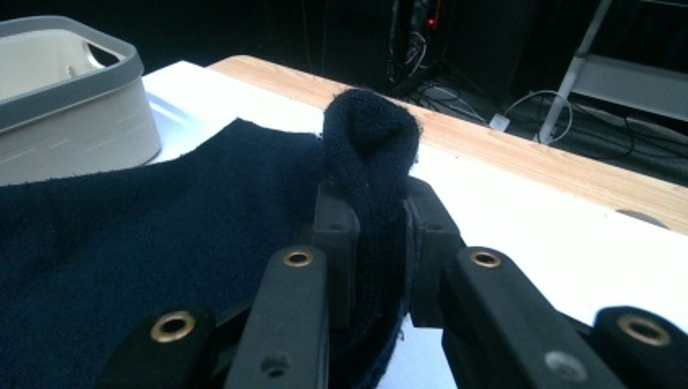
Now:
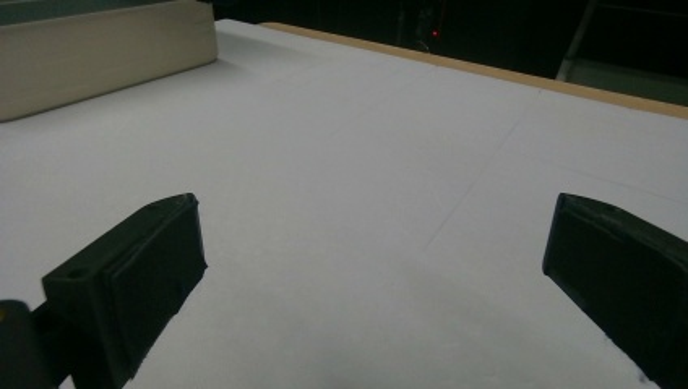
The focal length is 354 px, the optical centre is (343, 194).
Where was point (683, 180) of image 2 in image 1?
out of view
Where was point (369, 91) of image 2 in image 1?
hidden
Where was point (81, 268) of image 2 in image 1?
on the gripper
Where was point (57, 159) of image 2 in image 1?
out of view
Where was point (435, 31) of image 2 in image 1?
[432, 19]
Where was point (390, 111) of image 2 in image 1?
hidden
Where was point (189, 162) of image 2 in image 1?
out of view
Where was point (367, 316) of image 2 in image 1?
out of view
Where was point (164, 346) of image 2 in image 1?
out of view
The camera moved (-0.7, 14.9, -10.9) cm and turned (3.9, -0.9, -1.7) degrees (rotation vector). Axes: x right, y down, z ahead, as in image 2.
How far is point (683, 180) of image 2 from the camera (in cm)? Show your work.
In image 1: out of view, so can't triangulate
Estimated depth ~ 24.9 cm
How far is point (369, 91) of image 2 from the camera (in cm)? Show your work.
In image 1: hidden, so can't triangulate
Estimated depth ~ 36.5 cm
